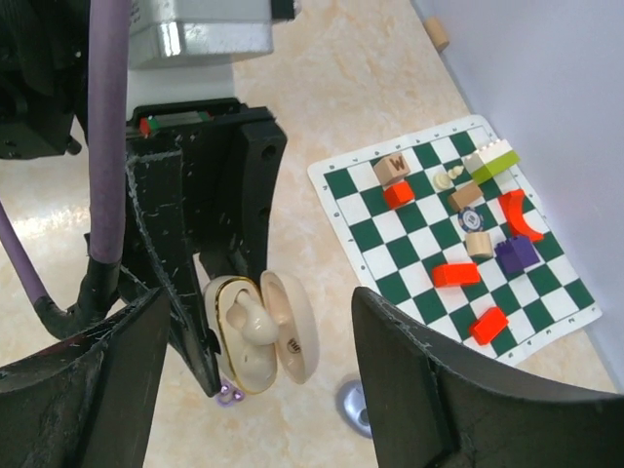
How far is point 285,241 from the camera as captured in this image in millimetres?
499

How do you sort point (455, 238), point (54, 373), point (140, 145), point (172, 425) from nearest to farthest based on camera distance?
point (54, 373) → point (140, 145) → point (172, 425) → point (455, 238)

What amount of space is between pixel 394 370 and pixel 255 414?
365mm

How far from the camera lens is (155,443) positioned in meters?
0.385

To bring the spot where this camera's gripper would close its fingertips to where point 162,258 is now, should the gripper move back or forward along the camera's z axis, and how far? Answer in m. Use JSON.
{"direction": "forward", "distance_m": 0.025}

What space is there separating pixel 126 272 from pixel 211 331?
5.3 cm

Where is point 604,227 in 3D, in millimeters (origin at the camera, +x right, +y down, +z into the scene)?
(385, -8, 592)

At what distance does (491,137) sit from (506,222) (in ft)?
0.459

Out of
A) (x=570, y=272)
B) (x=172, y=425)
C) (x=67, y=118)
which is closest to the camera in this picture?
(x=67, y=118)

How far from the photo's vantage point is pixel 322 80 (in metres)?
0.600

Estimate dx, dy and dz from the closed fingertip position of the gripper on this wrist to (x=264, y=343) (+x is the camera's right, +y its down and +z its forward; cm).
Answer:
(-0.2, 2.5, 3.2)

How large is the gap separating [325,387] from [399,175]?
27.5cm

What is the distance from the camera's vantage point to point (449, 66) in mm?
716

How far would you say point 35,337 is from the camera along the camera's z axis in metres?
0.376

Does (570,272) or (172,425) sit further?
(570,272)

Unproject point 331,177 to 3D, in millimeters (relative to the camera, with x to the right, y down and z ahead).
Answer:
(24, -72, 549)

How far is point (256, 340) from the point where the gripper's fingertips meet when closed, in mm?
38

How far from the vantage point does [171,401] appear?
1.315 ft

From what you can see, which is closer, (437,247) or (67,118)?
(67,118)

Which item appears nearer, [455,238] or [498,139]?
[455,238]

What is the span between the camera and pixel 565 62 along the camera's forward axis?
57.8 centimetres

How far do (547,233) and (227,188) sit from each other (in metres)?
0.580

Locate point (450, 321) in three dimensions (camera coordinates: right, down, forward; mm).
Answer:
(171, 109, 541)

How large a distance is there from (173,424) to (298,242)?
23.8cm

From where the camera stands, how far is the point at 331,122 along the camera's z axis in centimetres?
58.0

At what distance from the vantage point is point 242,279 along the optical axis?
186 mm

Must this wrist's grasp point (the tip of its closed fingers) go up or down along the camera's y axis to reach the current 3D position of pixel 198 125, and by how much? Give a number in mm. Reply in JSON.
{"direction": "up", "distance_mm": 66}
